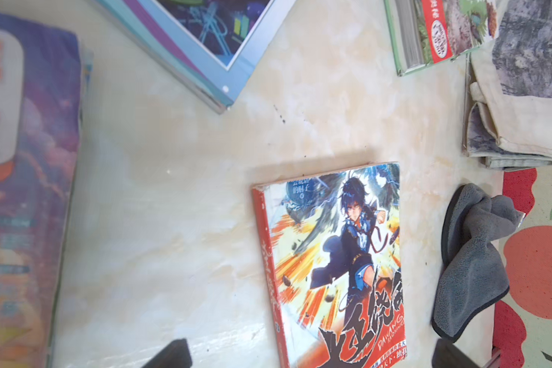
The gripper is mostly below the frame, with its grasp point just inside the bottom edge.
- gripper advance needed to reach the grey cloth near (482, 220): 0.255 m
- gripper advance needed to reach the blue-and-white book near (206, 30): 0.112 m
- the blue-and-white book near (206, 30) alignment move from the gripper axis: 0.061 m to the left, then 0.108 m up
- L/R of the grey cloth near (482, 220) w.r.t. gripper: Right
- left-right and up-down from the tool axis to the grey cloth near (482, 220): 0.248 m to the right, then 0.092 m down
